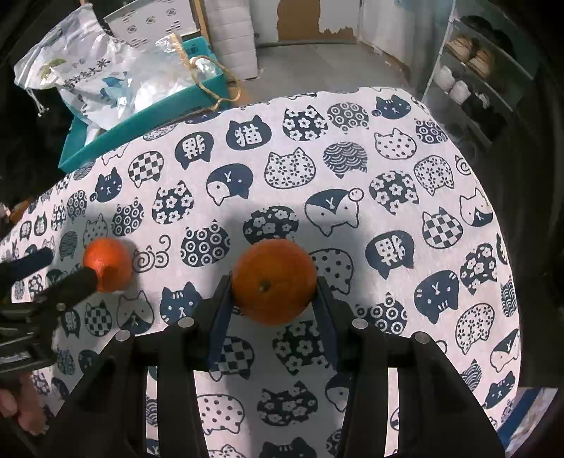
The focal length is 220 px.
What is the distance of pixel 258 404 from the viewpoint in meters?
0.11

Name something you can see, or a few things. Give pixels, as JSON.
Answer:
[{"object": "pale open shoe rack", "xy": [472, 70]}]

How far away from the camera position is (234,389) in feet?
0.39

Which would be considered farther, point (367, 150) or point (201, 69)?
point (201, 69)

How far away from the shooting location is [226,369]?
126mm

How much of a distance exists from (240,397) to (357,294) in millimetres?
111

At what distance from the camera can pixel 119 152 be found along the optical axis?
18.0 centimetres

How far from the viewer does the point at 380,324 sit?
126 millimetres

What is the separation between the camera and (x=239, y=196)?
0.17 meters

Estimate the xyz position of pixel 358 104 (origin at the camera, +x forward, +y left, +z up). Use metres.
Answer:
(0.182, -0.086, 0.124)

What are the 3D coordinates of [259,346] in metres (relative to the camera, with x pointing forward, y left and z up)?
(0.132, 0.009, -0.081)

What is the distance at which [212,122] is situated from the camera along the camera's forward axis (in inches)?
7.11

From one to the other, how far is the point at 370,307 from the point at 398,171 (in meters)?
0.11

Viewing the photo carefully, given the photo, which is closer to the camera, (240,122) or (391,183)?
(391,183)

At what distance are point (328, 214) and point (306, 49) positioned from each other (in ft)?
4.65

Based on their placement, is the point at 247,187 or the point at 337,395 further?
the point at 247,187

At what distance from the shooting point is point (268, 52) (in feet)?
3.35

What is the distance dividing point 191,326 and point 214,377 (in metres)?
0.08
